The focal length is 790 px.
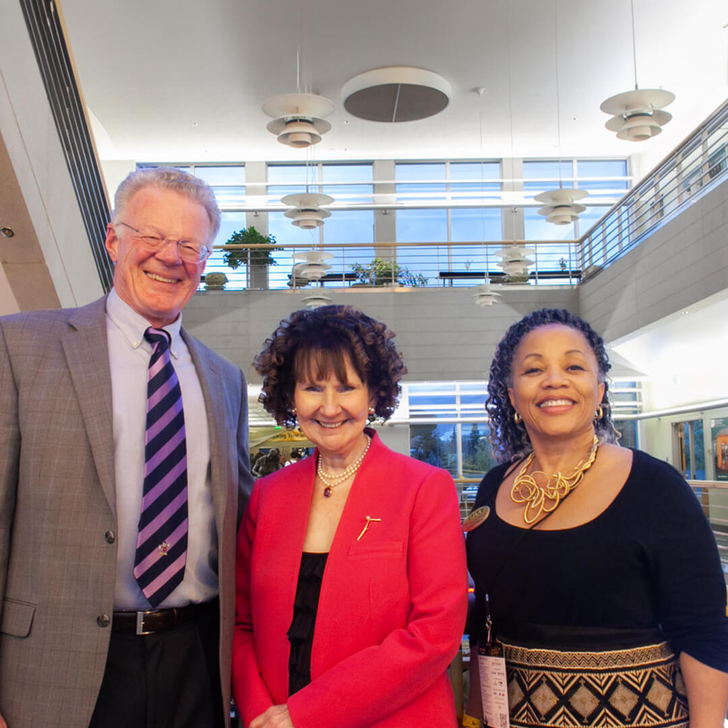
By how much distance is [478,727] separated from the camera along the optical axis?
6.53 feet

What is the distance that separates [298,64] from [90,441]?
13.0m

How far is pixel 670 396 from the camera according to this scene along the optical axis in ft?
52.8

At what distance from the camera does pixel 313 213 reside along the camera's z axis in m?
12.8

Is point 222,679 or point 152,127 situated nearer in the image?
point 222,679

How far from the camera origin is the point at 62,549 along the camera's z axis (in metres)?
1.77

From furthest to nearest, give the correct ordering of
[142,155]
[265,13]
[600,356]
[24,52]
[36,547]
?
[142,155]
[265,13]
[24,52]
[600,356]
[36,547]

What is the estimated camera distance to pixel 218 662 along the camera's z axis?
1.98 m

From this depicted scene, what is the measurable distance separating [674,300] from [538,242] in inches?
168

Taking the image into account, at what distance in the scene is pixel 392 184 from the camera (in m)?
19.2

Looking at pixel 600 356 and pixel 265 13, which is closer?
pixel 600 356

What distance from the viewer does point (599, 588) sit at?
6.18 ft

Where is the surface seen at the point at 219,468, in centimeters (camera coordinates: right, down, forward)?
(-37, 27, 203)

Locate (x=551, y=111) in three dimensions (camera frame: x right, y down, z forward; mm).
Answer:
(3827, -5165, 16109)

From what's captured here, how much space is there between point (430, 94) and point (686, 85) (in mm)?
5020

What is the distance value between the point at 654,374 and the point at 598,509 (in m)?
14.1

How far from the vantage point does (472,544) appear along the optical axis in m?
2.19

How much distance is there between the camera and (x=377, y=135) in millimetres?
17578

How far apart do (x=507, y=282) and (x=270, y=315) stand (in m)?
4.45

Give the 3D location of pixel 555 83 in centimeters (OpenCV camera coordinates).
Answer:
(355, -521, 1462)

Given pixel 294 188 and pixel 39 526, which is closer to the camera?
pixel 39 526

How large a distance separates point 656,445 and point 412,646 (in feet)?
48.3

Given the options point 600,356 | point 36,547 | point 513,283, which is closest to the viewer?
point 36,547
